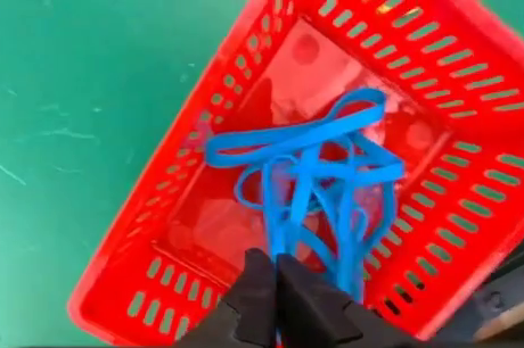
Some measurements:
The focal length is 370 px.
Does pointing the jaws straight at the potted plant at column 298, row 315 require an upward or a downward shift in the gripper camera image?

I don't see the potted plant anywhere in the frame.

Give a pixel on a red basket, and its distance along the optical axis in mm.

column 419, row 139, 165 millimetres

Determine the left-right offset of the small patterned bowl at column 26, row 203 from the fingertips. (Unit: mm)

This image doesn't seem to have a small patterned bowl in it.

